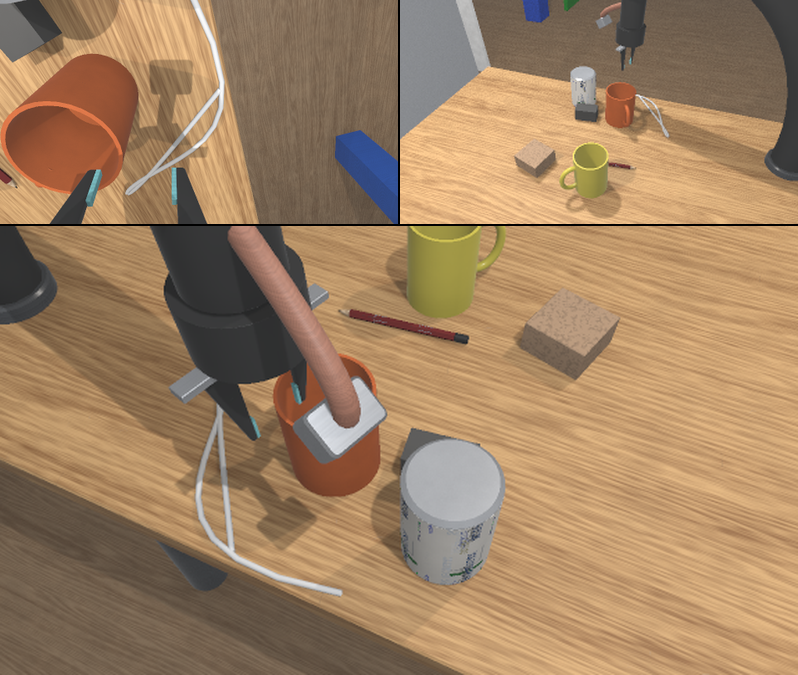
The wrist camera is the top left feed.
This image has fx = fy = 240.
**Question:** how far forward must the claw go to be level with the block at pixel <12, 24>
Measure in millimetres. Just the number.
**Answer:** 104

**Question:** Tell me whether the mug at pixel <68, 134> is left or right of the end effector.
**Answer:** left

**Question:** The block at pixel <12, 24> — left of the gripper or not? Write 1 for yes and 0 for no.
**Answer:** 1

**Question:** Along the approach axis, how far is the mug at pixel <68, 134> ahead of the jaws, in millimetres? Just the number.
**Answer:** 103

